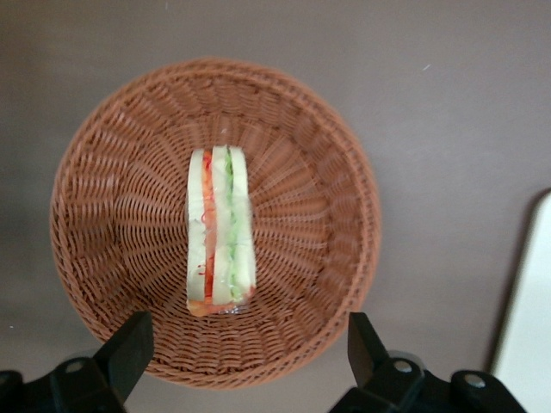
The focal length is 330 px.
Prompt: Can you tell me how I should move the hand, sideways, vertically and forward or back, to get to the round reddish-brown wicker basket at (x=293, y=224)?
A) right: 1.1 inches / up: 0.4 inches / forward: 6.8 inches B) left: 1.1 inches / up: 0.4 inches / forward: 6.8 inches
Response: A

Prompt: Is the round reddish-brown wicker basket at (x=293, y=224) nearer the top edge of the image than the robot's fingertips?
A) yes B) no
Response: A

